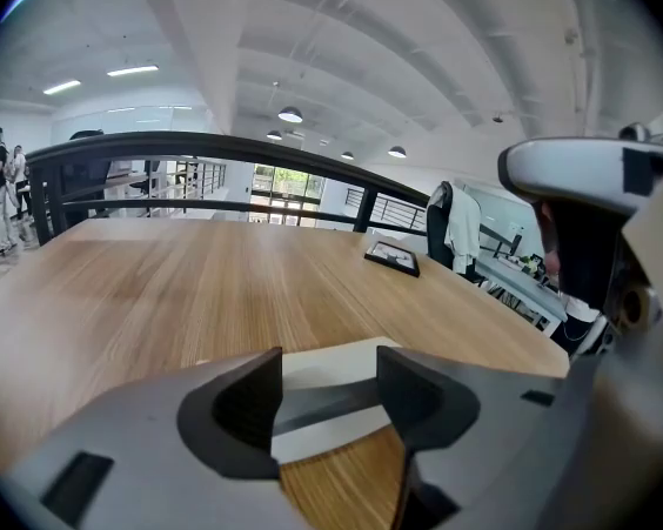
> Guess how far the black railing located at column 247, row 152 is from the lens. In centimeters, please. A rough figure will do. Digits only.
50
> Not the pixel distance, the real one: how far is the point at column 336, row 96 from the black railing located at column 247, row 152 (centimeters)? A rough figure will do. Digits only.
497
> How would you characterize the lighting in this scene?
Bright indoor lighting
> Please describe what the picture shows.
A gripper is positioned over a wooden table bearing a small dark-framed object, in a bright office-like room with a white ceiling, a black railing and people in the background.
> Camera distance of the point at column 336, row 96 (centimeters)? A rough figure will do. Digits only.
350
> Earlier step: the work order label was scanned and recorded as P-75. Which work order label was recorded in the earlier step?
P-75
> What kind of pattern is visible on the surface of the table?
The table has a light brown wood-grain pattern.
